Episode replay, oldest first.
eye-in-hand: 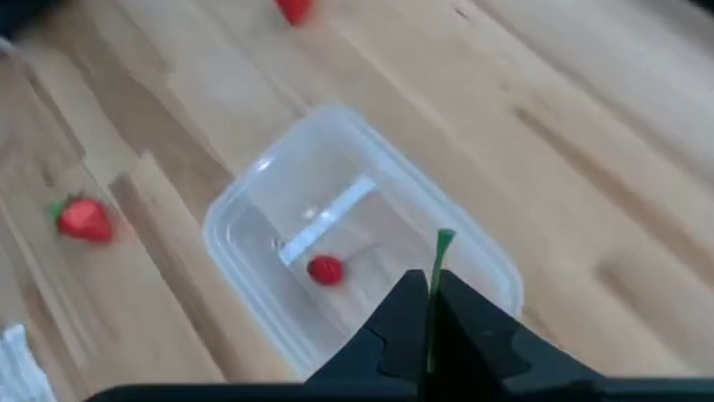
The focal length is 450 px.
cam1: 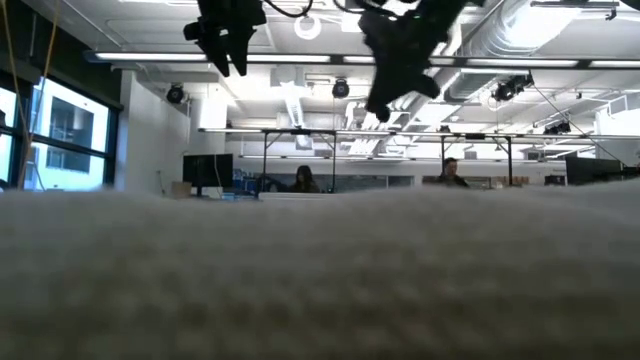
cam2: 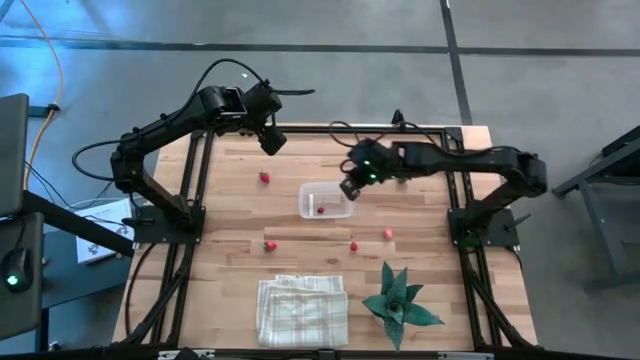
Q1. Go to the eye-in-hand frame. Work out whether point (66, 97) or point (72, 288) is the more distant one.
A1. Point (66, 97)

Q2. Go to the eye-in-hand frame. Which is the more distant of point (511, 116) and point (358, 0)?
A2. Point (358, 0)

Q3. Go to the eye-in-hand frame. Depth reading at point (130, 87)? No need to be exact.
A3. 16 inches

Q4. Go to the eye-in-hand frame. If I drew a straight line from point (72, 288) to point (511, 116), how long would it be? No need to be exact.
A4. 14 inches

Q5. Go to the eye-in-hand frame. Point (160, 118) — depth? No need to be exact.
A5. 15 inches

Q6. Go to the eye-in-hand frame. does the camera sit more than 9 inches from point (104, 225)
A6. Yes

